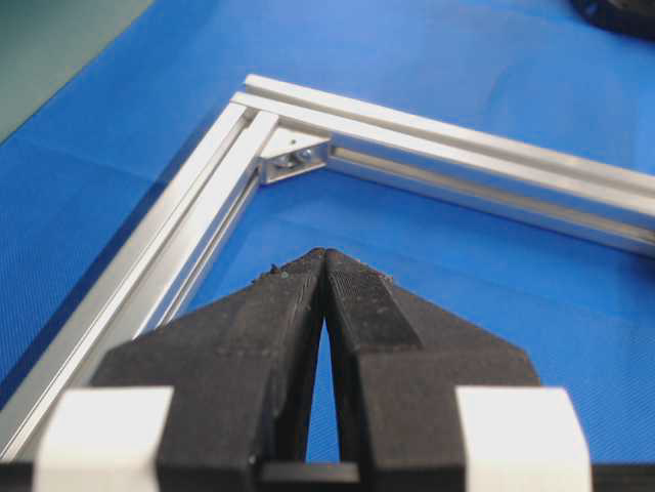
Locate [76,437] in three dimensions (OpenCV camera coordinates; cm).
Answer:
(-2.3, 1.9, 6.3)

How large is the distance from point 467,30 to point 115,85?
25.1 centimetres

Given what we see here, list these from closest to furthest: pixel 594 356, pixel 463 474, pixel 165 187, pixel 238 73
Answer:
pixel 463 474
pixel 594 356
pixel 165 187
pixel 238 73

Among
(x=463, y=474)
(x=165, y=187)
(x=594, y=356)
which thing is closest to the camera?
(x=463, y=474)

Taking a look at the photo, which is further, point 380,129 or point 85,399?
point 380,129

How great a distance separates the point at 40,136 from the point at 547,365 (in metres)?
0.285

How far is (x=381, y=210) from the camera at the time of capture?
339mm

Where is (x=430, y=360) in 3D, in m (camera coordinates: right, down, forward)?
(0.013, 0.013, 0.073)

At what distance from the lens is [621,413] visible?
26.8 cm

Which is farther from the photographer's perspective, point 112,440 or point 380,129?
point 380,129

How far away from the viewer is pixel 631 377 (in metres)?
0.281

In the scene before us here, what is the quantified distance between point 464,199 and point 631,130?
0.142m

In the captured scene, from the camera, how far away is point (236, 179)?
0.303 meters

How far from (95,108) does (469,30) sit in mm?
268

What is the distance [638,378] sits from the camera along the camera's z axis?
0.280 m

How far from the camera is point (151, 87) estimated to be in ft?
1.298

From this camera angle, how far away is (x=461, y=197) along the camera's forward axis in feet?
1.114

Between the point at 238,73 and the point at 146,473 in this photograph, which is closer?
the point at 146,473

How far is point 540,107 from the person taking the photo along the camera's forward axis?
0.412 metres

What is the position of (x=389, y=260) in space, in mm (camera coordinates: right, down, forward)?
(35, 9, 315)

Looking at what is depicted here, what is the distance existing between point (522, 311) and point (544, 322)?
0.011 metres

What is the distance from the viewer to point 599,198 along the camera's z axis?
0.317 meters

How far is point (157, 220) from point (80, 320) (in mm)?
57
